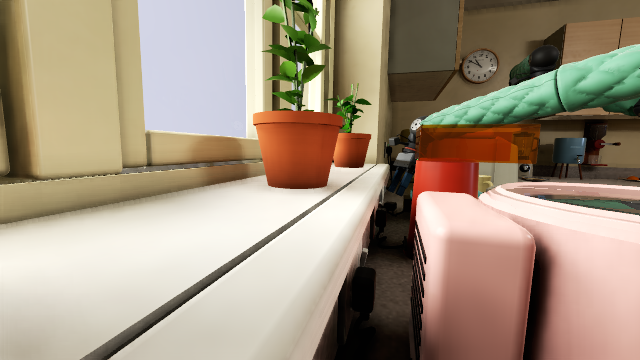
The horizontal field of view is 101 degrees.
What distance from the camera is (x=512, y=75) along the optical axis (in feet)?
4.222

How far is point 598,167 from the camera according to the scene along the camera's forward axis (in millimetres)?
2249

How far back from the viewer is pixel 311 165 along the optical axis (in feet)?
1.036

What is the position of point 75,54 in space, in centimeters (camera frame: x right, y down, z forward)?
(-17.6, -9.1, 19.1)

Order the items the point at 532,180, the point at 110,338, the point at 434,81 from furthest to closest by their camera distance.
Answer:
the point at 532,180
the point at 434,81
the point at 110,338

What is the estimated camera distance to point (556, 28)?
2242mm

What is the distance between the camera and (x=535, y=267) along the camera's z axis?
0.158 meters

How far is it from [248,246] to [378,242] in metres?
0.486

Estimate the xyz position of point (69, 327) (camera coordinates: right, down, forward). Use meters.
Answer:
(-0.067, 0.040, 0.071)

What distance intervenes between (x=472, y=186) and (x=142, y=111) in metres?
0.498

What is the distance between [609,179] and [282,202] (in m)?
3.149

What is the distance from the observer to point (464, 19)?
95.26 inches

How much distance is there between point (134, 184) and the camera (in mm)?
240

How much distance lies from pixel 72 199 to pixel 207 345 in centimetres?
20.3

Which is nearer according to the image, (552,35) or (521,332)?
(521,332)

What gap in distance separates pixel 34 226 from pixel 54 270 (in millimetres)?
86

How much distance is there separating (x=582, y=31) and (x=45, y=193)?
2.969m

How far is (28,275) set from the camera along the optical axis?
0.324 ft

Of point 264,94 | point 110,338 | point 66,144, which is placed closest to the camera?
point 110,338

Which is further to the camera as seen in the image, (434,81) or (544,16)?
(544,16)

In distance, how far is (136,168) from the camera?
11.28 inches

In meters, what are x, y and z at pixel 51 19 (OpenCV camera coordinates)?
(-0.179, -0.107, 0.177)

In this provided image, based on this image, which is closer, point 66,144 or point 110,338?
point 110,338
